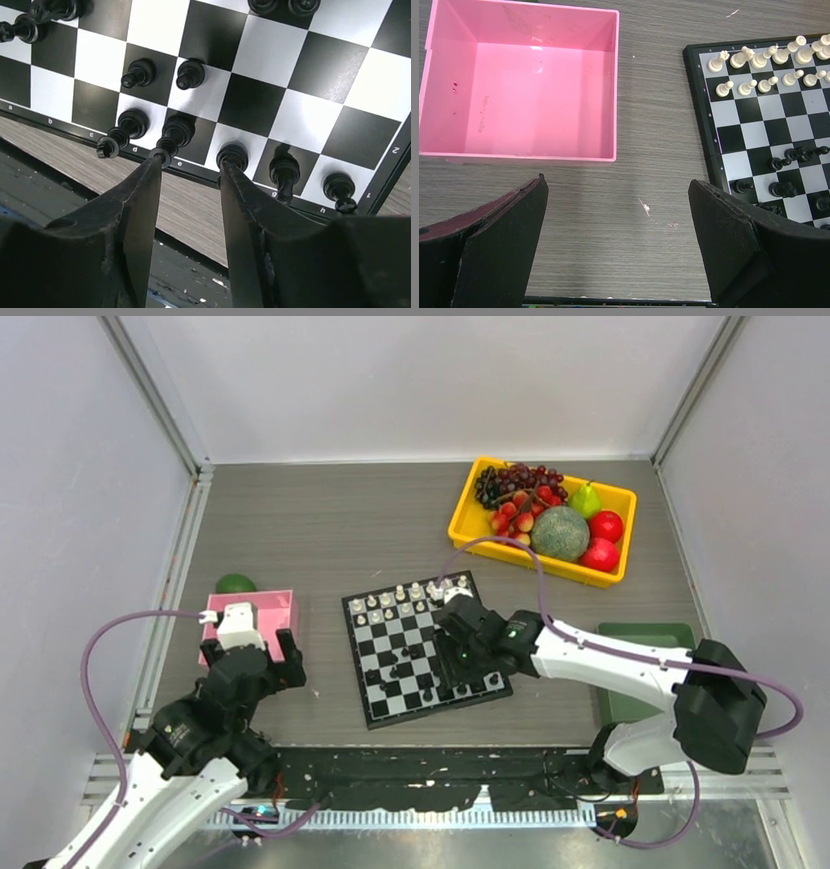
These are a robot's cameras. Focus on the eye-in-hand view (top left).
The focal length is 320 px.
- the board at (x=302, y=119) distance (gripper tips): 3 inches
